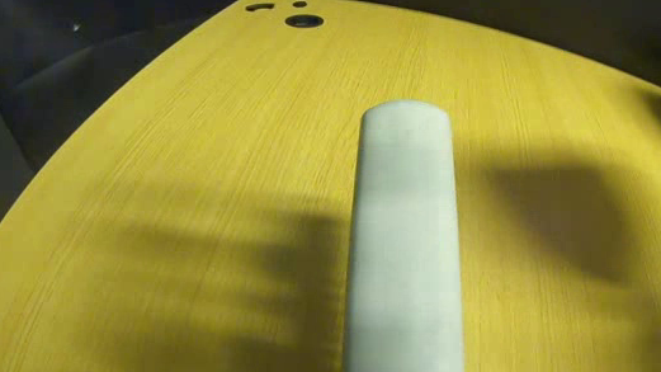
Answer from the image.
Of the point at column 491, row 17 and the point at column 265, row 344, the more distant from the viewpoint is the point at column 491, row 17.
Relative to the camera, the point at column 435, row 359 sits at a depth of 10 cm.
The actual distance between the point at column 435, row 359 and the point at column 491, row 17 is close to 63 cm.
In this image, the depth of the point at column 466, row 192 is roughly 32 cm.
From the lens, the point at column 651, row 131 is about 42 cm away.
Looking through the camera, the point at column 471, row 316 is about 24 cm away.
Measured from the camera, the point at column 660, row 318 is 23 cm away.
